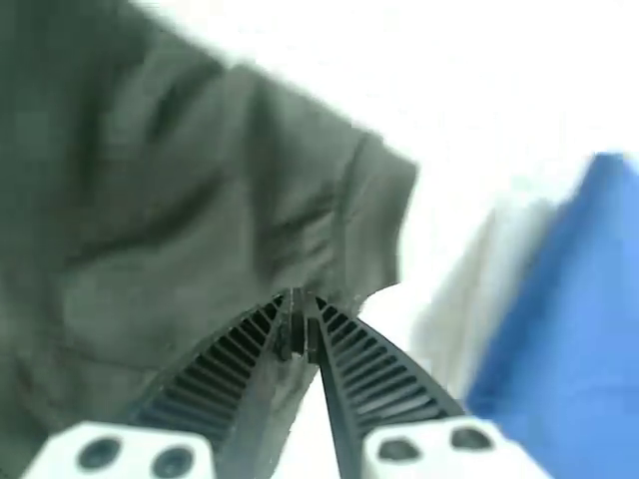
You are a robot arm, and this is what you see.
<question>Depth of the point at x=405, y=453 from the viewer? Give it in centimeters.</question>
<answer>7.4 cm.</answer>
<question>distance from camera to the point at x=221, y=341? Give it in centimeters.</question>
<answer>It's about 10.6 cm away.</answer>
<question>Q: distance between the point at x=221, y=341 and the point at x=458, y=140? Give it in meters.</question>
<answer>I get 0.141 m.</answer>
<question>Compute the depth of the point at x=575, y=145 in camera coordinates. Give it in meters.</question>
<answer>Roughly 0.212 m from the viewpoint.</answer>
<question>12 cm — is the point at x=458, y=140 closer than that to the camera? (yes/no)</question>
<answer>no</answer>
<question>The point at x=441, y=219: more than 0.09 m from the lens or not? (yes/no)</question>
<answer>yes</answer>
